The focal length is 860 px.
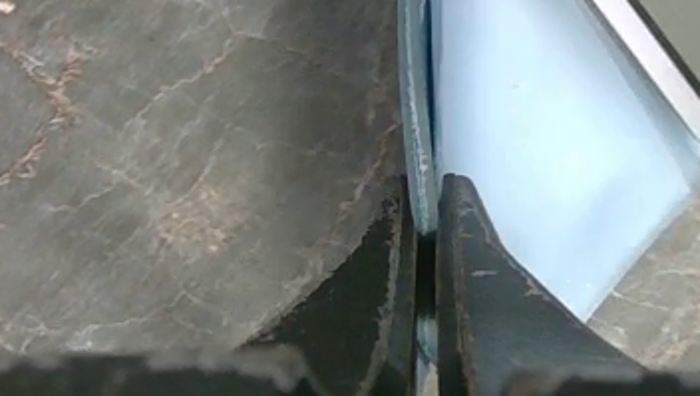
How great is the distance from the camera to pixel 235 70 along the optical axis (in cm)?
19.1

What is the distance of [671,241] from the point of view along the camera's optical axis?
203mm

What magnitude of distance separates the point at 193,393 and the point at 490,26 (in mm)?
142

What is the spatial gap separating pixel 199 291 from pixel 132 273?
0.01 m

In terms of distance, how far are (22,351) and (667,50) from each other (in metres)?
0.16

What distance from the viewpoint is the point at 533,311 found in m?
0.09

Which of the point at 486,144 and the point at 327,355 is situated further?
the point at 486,144

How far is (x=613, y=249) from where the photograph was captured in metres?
0.20

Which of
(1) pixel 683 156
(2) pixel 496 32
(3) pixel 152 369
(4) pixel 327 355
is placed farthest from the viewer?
(1) pixel 683 156

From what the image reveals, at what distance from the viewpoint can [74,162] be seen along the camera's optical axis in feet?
0.64

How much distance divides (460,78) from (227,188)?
2.41 inches

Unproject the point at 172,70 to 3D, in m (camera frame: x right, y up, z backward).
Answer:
(-0.038, 0.028, -0.191)

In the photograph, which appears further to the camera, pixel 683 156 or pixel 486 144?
pixel 683 156

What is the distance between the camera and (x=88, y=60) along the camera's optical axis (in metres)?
0.19

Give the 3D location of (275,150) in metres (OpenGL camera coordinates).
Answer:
(-0.016, 0.011, -0.195)

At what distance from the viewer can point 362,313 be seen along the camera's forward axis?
90mm

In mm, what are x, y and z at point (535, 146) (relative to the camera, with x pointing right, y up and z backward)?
(39, 11, -178)

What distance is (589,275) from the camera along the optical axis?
0.642 feet

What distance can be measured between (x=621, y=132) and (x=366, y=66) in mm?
58

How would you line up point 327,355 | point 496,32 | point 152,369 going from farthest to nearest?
point 496,32, point 327,355, point 152,369

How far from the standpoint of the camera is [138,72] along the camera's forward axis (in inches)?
7.50

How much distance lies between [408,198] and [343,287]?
39mm
